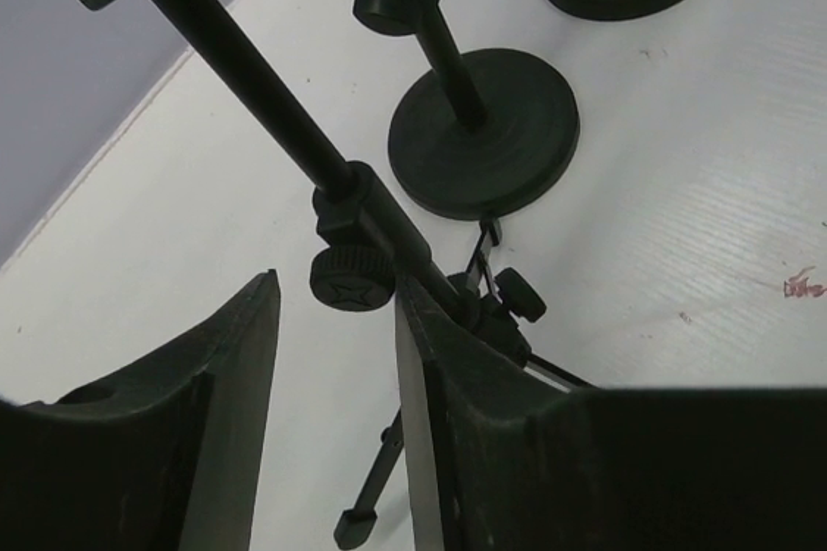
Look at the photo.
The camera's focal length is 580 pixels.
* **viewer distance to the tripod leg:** 265 mm
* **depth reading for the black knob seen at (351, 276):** 143 mm
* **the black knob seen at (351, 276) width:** 21 mm
